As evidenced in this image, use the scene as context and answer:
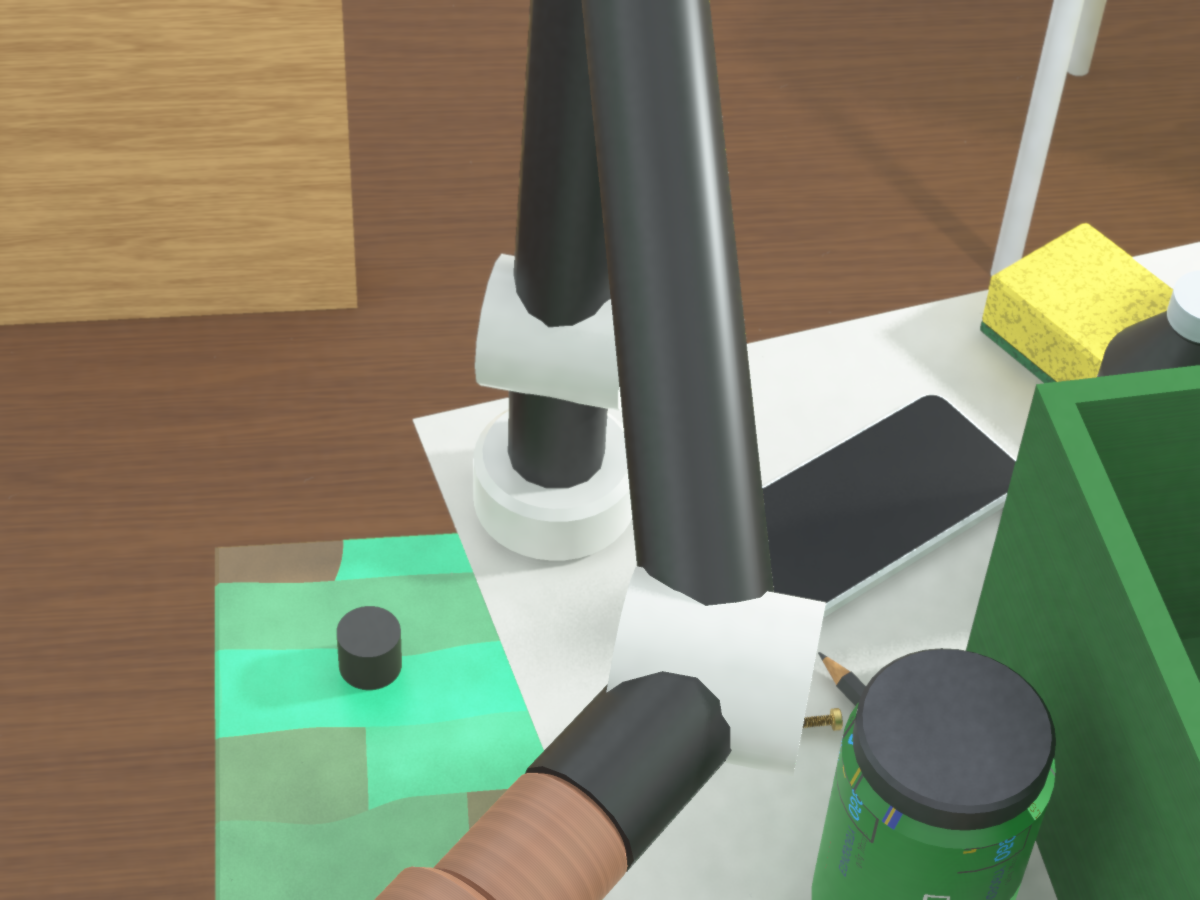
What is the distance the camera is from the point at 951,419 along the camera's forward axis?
109.6 centimetres

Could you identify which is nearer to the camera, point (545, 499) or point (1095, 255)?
point (545, 499)

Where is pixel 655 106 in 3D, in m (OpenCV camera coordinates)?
(0.018, -0.111, 0.749)

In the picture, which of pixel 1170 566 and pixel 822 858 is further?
pixel 1170 566

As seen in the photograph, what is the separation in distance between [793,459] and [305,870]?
309 millimetres

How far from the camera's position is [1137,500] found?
3.076 ft

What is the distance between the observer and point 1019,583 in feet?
3.067

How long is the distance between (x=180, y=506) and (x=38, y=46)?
0.453m

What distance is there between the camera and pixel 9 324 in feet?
7.856

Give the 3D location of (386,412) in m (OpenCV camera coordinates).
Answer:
(-0.215, -0.038, 2.335)

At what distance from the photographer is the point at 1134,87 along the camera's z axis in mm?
2729

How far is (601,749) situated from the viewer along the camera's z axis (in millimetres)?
692

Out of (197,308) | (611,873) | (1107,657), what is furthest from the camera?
(197,308)

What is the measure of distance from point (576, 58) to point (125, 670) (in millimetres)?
1354

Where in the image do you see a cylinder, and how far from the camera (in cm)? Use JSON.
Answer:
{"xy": [369, 647], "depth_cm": 97.4}

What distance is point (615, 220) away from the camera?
0.752 meters

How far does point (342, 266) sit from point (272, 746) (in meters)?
1.452

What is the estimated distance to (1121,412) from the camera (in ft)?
2.930

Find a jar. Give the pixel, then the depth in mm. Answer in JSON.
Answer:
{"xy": [937, 783], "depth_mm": 816}
